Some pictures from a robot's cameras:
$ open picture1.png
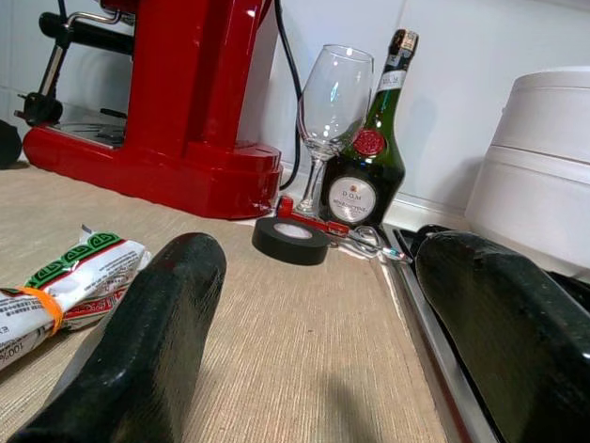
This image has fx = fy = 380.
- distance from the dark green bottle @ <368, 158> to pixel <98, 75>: 17.6 inches
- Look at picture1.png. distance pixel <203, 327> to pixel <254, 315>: 5.7 inches
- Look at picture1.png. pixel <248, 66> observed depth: 15.5 inches
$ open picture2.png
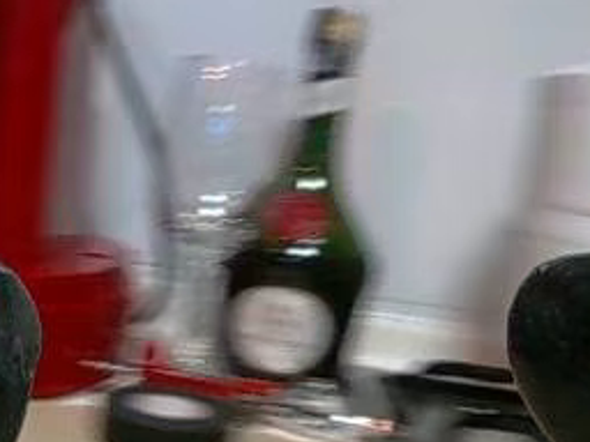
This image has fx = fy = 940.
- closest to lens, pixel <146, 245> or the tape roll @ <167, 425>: The tape roll @ <167, 425>
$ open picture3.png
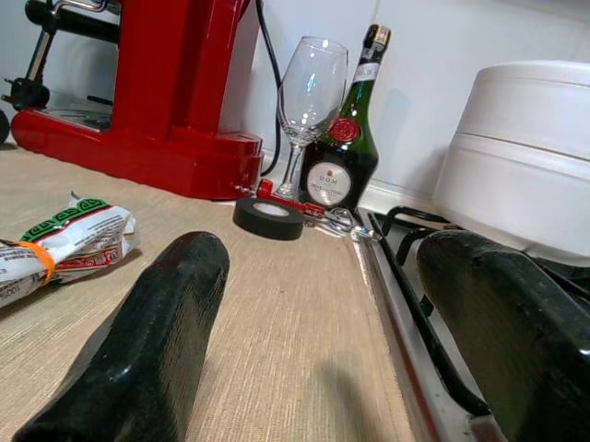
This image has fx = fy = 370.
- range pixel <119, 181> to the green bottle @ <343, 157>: 10.2 inches
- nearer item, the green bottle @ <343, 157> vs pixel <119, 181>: Pixel <119, 181>
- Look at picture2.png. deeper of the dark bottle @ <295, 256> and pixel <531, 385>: The dark bottle @ <295, 256>
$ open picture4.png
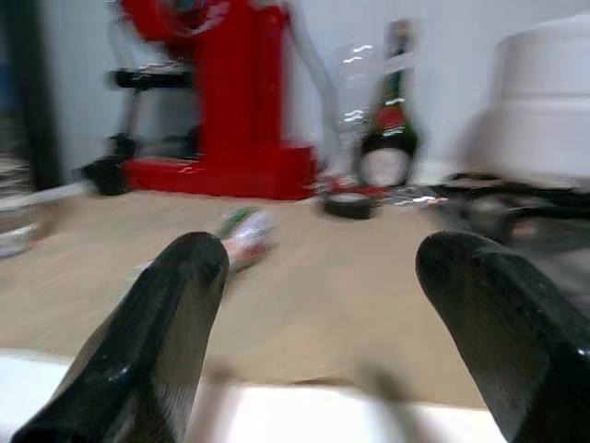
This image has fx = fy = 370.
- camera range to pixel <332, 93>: 22.7 inches
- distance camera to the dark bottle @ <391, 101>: 21.4 inches
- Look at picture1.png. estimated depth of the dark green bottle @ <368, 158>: 17.7 inches
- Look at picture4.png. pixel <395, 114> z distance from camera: 21.2 inches
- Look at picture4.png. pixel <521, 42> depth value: 17.0 inches
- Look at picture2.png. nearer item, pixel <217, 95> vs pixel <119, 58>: Pixel <217, 95>
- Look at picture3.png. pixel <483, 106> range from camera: 15.4 inches
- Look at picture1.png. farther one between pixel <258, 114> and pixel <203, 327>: Pixel <258, 114>
